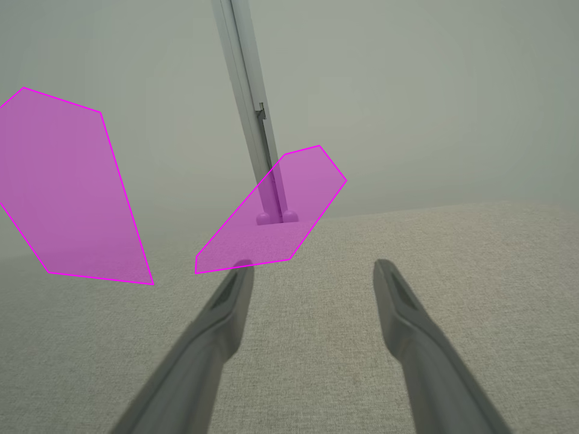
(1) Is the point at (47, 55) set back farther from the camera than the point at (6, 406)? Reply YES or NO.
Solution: YES
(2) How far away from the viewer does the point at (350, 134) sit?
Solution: The point at (350, 134) sits about 68.3 cm away.
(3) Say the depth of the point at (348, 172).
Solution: Depth: 72.6 cm.
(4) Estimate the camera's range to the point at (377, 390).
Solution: Its depth is about 18.9 cm.
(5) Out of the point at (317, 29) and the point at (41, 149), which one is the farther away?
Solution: The point at (41, 149) sits farther back.
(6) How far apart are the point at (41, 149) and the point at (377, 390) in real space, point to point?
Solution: 94.3 cm
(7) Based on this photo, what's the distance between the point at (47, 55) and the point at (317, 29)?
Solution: approx 57.9 cm
